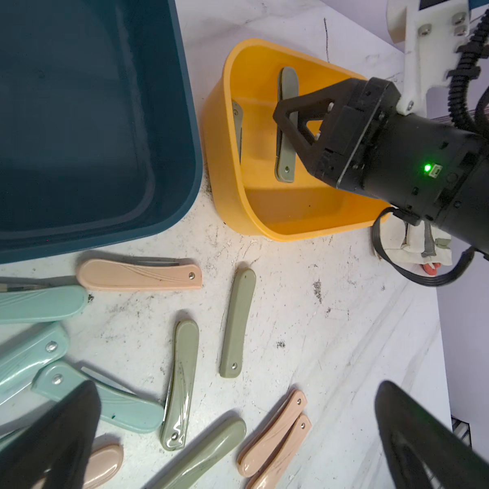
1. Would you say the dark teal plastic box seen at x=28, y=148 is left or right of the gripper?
left
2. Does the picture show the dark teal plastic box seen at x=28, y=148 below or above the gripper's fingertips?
above
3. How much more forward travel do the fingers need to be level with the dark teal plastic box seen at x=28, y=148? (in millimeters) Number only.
135
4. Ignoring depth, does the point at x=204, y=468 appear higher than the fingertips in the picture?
no
